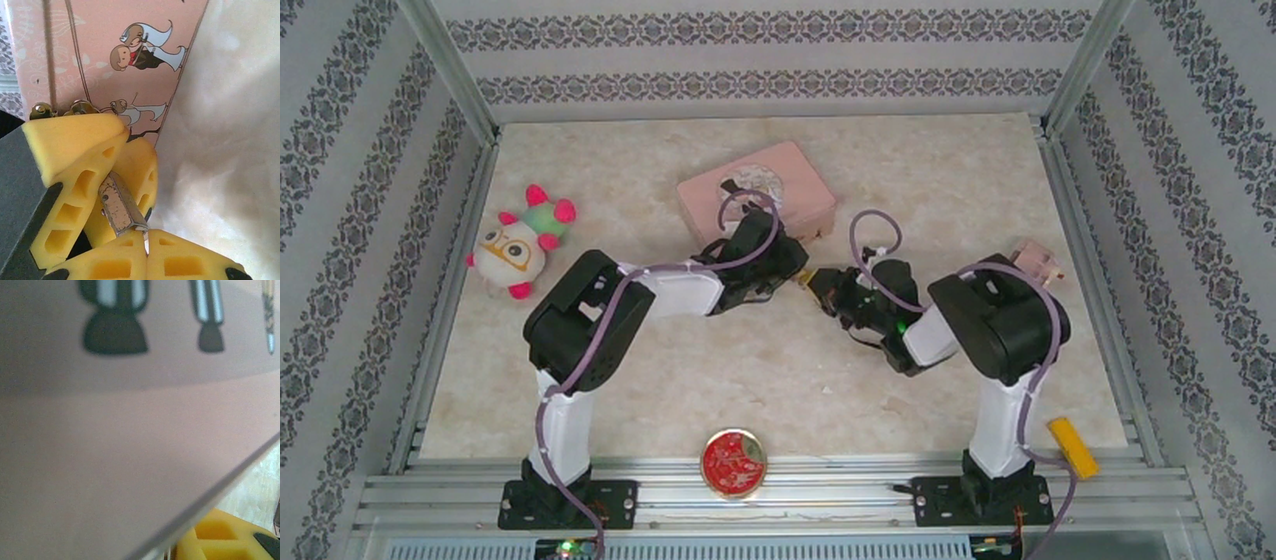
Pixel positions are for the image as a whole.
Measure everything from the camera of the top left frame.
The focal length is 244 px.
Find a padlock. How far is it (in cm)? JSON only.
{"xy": [116, 208], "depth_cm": 9.3}
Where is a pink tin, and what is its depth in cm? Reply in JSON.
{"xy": [100, 55], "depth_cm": 11.7}
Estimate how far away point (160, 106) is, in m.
0.15
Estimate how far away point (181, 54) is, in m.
0.13
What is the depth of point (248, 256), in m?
0.10
